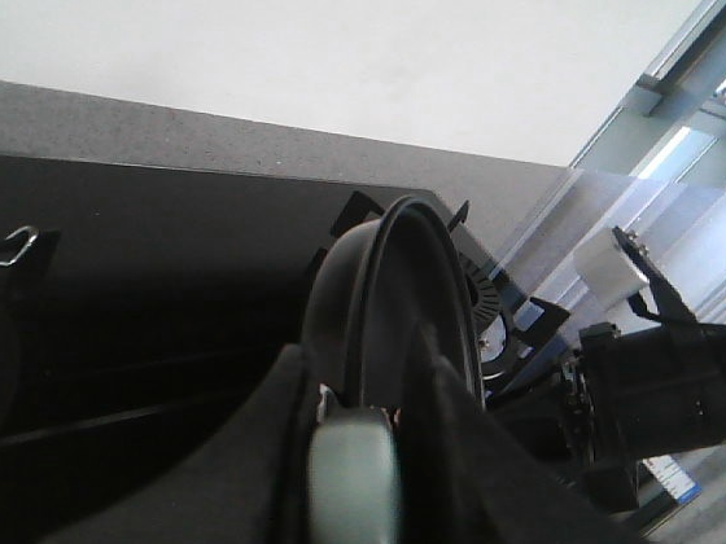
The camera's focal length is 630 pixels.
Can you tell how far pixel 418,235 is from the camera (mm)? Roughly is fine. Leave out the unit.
246
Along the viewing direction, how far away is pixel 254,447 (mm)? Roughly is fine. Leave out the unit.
82
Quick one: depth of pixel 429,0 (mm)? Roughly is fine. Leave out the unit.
679
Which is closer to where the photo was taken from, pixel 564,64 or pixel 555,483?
pixel 555,483
